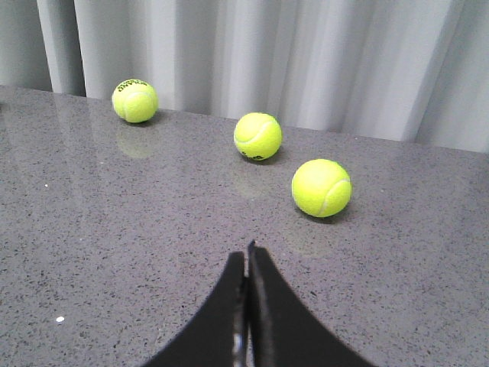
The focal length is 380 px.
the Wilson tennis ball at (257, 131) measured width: 2.6 inches
